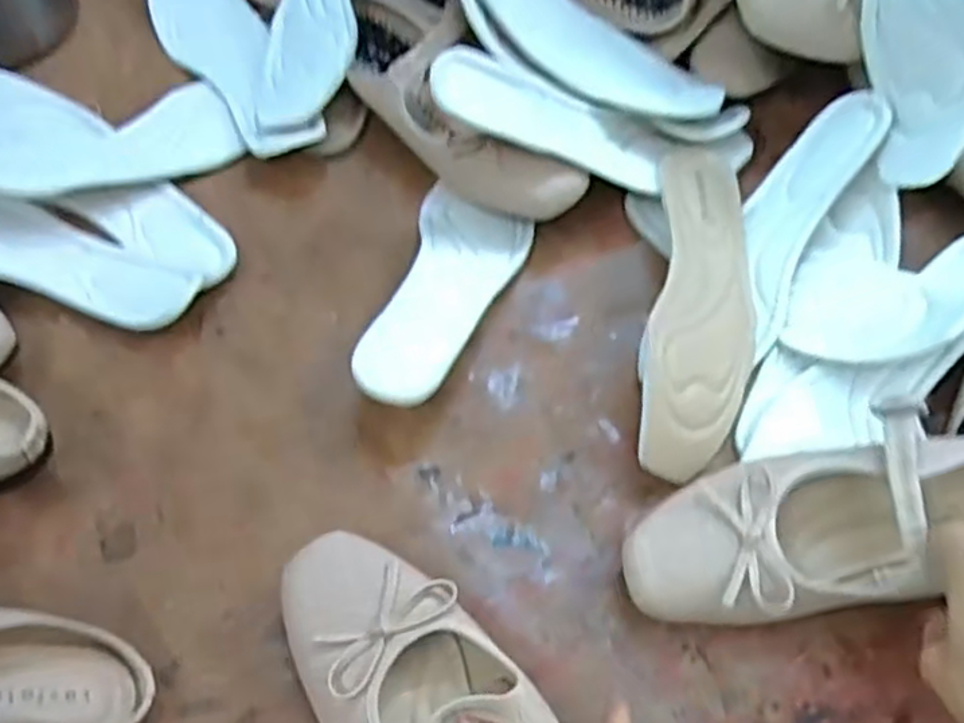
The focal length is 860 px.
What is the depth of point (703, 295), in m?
0.52
